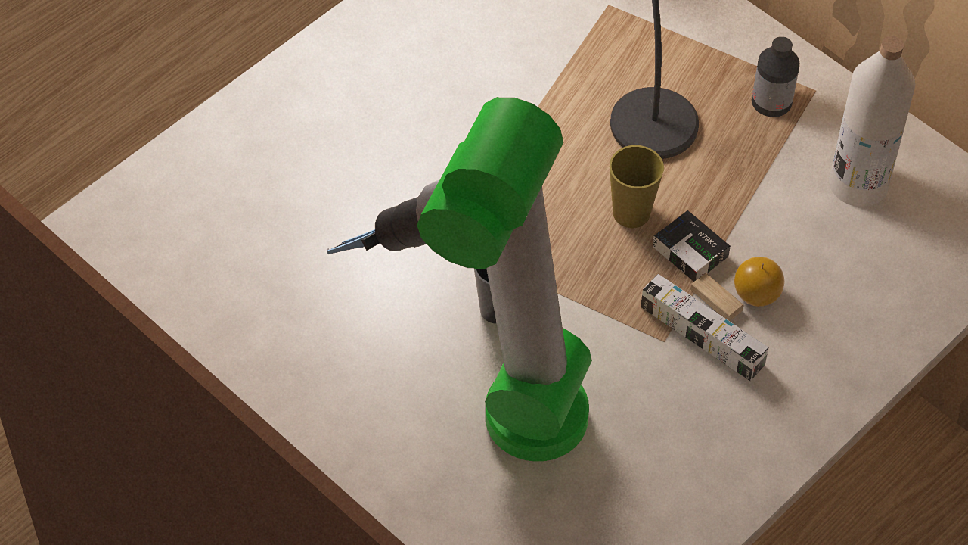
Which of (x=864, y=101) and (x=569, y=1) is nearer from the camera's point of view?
(x=864, y=101)

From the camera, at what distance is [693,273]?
3207 millimetres

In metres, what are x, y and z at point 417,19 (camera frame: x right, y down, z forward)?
(-0.103, -0.394, 3.502)

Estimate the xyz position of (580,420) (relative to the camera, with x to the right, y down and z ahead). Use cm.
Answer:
(13.0, 20.0, 304.4)

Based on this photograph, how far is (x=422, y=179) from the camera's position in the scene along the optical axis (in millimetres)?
3321

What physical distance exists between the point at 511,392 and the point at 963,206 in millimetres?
802

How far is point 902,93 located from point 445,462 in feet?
2.658

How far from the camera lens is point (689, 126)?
336.2cm

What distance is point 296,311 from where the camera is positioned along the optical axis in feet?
10.442

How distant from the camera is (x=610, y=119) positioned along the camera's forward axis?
3.373 metres

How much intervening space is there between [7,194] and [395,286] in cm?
60.2

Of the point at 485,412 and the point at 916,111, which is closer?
the point at 485,412

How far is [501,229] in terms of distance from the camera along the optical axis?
8.701 ft

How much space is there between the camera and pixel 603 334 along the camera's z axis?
3167 mm

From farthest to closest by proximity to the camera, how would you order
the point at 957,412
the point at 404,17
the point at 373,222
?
the point at 957,412, the point at 404,17, the point at 373,222

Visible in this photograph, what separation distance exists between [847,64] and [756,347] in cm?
73.8

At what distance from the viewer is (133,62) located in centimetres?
452.1
